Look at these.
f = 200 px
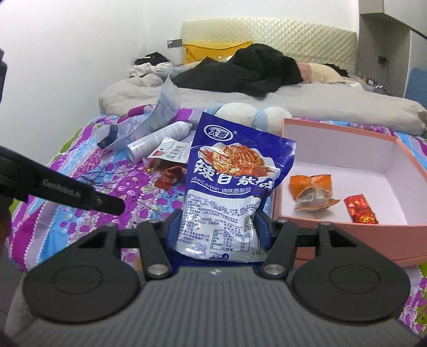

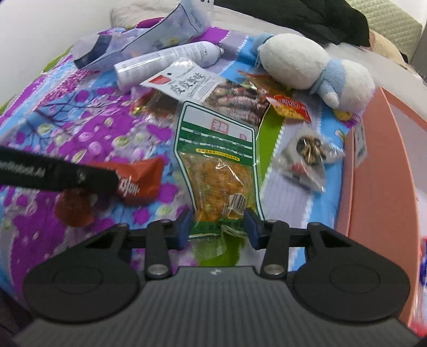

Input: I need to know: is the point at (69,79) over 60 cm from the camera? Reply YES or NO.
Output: NO.
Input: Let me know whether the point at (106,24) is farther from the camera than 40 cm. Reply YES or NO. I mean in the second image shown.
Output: YES.
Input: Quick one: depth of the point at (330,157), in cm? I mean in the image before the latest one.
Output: 45.9 cm.
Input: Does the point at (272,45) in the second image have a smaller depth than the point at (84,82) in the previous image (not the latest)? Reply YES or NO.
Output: YES.
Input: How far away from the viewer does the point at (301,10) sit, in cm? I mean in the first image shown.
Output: 139.5 cm.
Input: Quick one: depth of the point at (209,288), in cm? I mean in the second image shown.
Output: 4.9 cm.
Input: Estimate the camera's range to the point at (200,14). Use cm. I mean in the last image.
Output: 33.2 cm.
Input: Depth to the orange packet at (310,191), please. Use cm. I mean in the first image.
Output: 35.3 cm.
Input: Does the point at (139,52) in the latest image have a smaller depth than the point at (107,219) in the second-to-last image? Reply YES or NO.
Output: YES.
